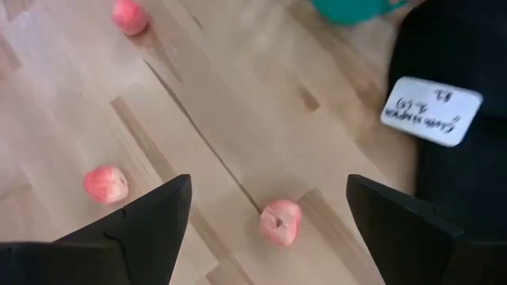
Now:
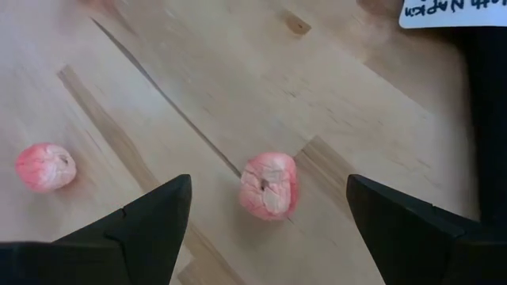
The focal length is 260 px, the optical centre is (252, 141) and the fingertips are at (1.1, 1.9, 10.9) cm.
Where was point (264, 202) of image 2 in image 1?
[278, 234]
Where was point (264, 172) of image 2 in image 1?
[280, 215]
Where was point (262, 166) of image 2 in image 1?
[279, 210]
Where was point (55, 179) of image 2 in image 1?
[115, 195]
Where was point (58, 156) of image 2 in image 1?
[118, 178]
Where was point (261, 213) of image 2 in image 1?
[275, 241]
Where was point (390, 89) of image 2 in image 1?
[368, 164]
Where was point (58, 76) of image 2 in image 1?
[111, 104]
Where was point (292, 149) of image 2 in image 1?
[297, 195]
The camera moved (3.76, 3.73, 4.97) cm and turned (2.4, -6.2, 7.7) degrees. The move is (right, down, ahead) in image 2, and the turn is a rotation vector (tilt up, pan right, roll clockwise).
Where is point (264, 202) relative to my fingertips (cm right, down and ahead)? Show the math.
Match in image 1: (278, 234)
Lens distortion: small
Corrected for the turn = (278, 234) rotated by (-2.4, 6.2, -7.7) degrees = (321, 242)
Shift in x = 321 - 264 = 57 px
Pixels from centre = 321 - 252 = 69 px
Depth = (focal length * move right - pixels from centre * move ahead) / shift = (260 * 3.76 - 69 * 4.97) / 57 = (977.6 - 342.93) / 57 = 634.67 / 57 = 11.1 cm
Right of the camera = (x - centre x) * depth / focal length = (264 - 252) * 11.1 / 260 = 0.5 cm
Down from the camera = (y - centre y) * depth / focal length = (202 - 141) * 11.1 / 260 = 2.6 cm
Offset = (right, down, depth) - fingertips = (0.5, 2.6, 11.1) - (1.1, 1.9, 10.9) = (-0.6, 0.7, 0.2) cm
Between the fingers? yes
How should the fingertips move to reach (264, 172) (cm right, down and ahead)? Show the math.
Match in image 1: (280, 215)
Lens distortion: small
Corrected for the turn = (280, 215) rotated by (-2.4, 6.2, -7.7) degrees = (320, 222)
Shift in x = 320 - 264 = 56 px
Pixels from centre = 320 - 252 = 68 px
Depth = (focal length * move right - pixels from centre * move ahead) / shift = (260 * 3.76 - 68 * 4.97) / 56 = (977.6 - 337.96) / 56 = 639.64 / 56 = 11.4 cm
Right of the camera = (x - centre x) * depth / focal length = (264 - 252) * 11.4 / 260 = 0.5 cm
Down from the camera = (y - centre y) * depth / focal length = (172 - 141) * 11.4 / 260 = 1.4 cm
Offset = (right, down, depth) - fingertips = (0.5, 1.4, 11.4) - (1.1, 1.9, 10.9) = (-0.6, -0.5, 0.5) cm
Between the fingers? maybe
